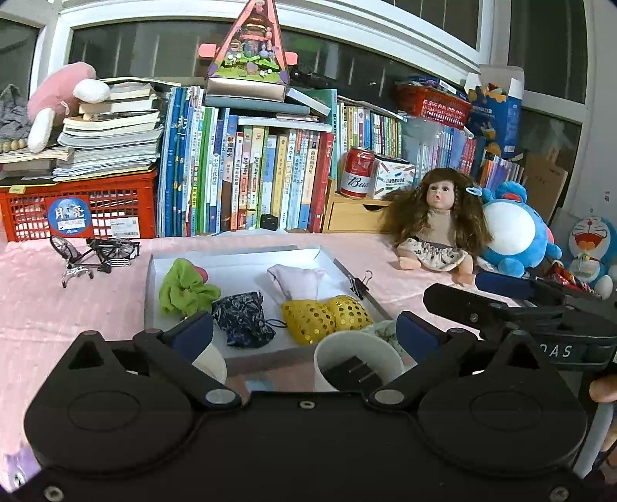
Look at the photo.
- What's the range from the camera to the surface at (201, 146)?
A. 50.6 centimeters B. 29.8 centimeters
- A
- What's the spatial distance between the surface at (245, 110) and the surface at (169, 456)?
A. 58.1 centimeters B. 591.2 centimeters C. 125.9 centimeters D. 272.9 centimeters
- A
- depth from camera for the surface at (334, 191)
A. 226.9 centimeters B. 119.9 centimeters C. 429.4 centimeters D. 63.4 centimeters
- D
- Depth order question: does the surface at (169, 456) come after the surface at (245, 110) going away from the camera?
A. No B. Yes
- A
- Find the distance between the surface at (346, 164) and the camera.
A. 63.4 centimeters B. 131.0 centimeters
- A
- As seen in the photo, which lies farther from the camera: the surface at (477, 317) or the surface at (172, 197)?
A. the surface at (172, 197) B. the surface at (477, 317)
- A
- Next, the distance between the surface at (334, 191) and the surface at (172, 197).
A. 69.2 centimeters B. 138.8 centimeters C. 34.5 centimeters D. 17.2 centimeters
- C
